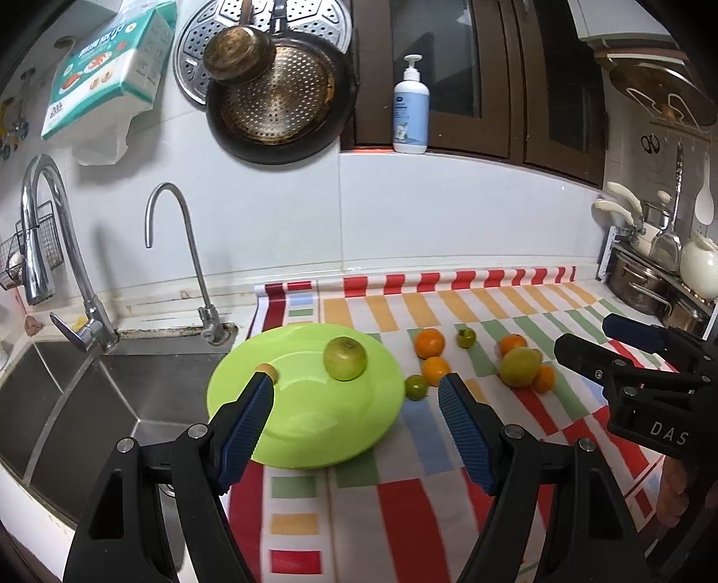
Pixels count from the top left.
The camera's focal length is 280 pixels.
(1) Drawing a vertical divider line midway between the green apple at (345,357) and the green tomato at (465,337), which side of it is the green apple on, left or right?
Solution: left
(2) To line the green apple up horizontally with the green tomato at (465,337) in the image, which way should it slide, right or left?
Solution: right
